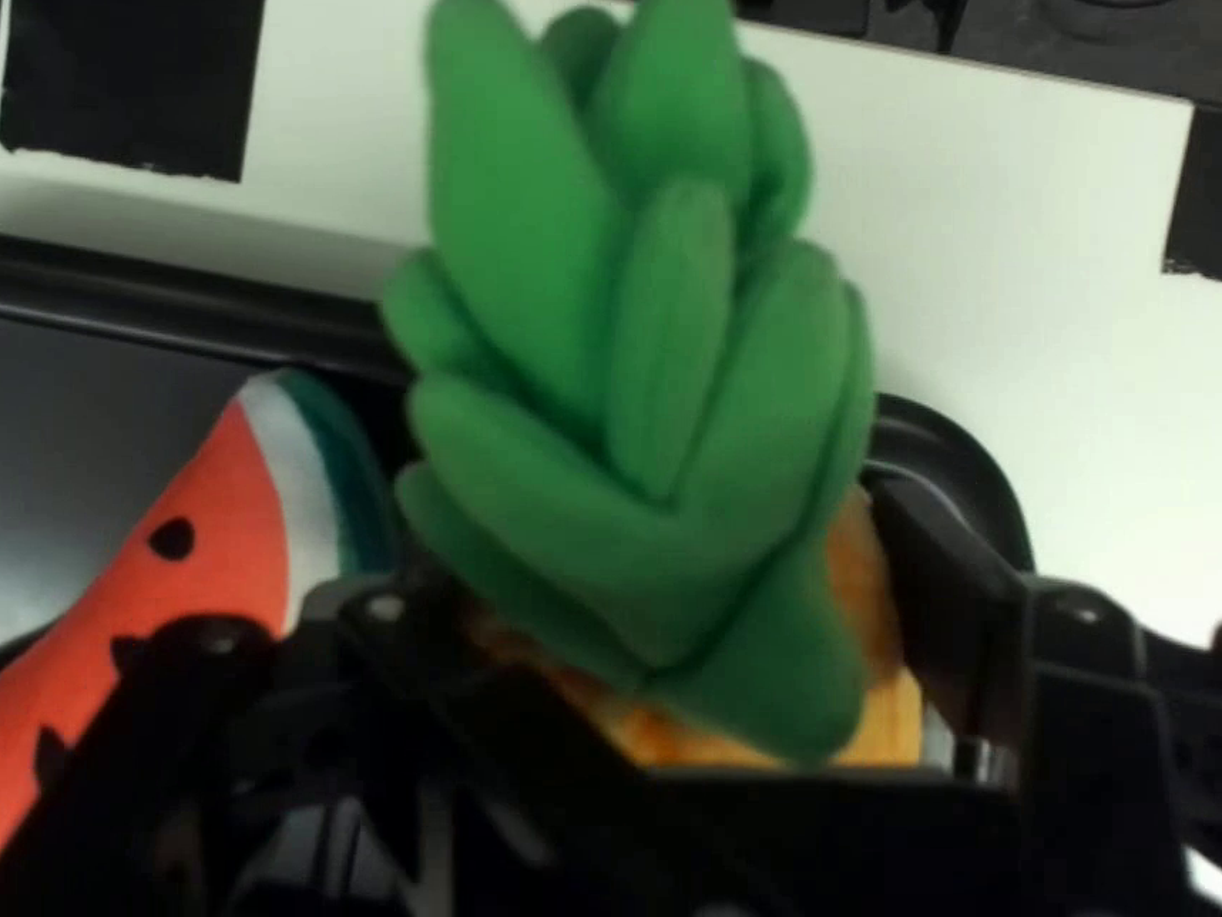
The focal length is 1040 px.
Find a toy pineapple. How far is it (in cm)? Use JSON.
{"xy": [650, 419], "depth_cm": 9.9}
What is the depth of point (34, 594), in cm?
22.0
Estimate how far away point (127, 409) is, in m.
0.215
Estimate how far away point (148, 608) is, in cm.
17.5
